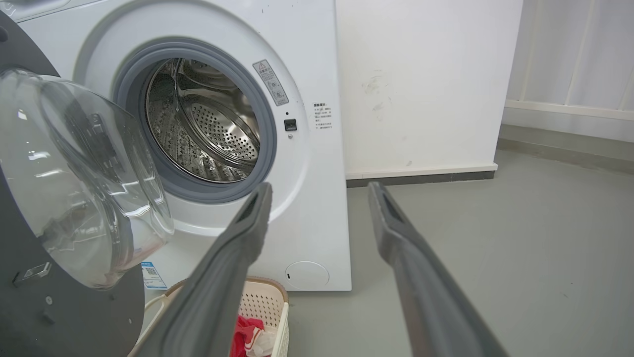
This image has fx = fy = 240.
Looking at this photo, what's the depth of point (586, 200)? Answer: 34.8 inches
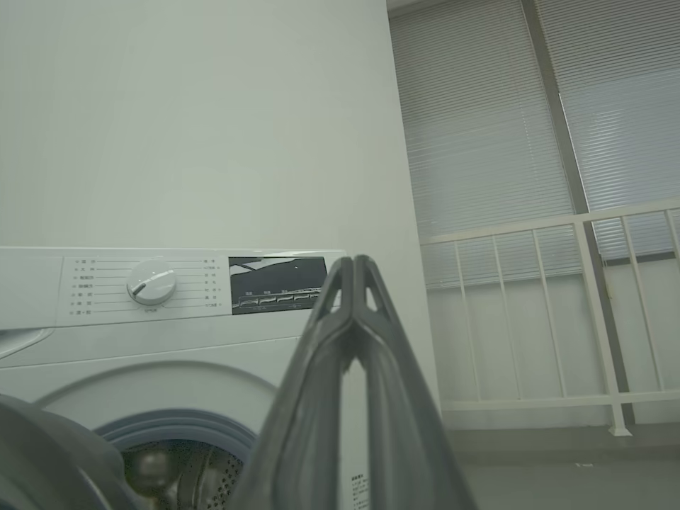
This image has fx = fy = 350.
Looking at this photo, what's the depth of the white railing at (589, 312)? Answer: 60.6 inches
